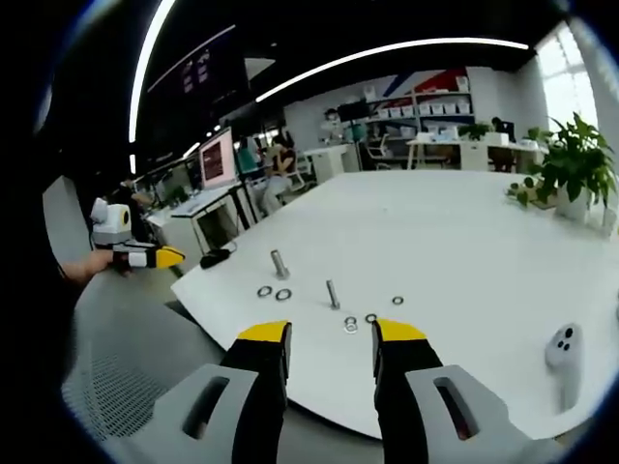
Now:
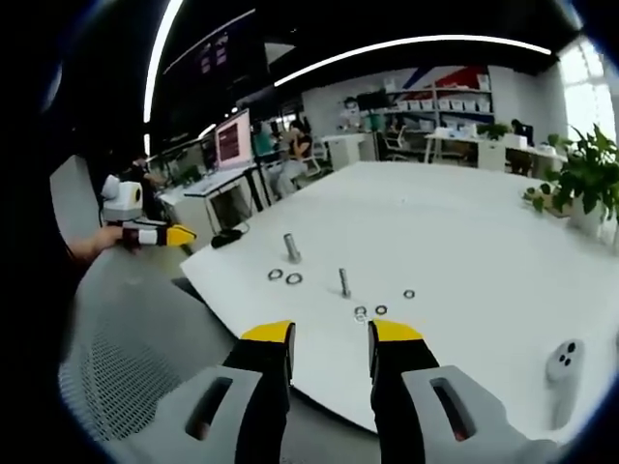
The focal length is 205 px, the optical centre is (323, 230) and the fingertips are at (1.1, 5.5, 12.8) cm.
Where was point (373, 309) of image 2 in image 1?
[363, 318]
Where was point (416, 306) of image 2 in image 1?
[406, 311]
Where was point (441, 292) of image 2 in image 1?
[430, 294]
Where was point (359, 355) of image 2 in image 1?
[352, 364]
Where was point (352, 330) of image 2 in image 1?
[343, 340]
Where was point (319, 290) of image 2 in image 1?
[308, 303]
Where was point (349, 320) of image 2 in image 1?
[340, 331]
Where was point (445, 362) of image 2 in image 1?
[447, 362]
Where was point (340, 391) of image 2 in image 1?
[338, 399]
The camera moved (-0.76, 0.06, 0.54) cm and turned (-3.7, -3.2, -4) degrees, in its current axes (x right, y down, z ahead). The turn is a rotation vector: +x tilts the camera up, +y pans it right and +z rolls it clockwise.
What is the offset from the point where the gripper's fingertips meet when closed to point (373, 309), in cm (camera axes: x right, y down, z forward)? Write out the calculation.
In image 1: (363, 318)
Lens distortion: small
Corrected for the turn = (363, 318) rotated by (3.7, 3.2, 4) degrees = (368, 307)
Shift in x = 368 − 373 = -5 px, too small to triangulate
Depth by eye ≈ 30.1 cm
Right of the camera ≈ 7.9 cm
Down from the camera ≈ 12.5 cm
Offset = (right, down, depth) − fingertips = (7.9, 12.5, 30.1) − (1.1, 5.5, 12.8) = (6.8, 7.0, 17.3) cm
Between the fingers? no
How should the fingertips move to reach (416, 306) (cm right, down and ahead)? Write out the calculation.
In image 1: (406, 311)
Lens distortion: too large to triangulate
Depth by eye ≈ 28.2 cm
Right of the camera ≈ 14.6 cm
Down from the camera ≈ 12.0 cm
Offset = (right, down, depth) − fingertips = (14.6, 12.0, 28.2) − (1.1, 5.5, 12.8) = (13.5, 6.5, 15.4) cm
Between the fingers? no
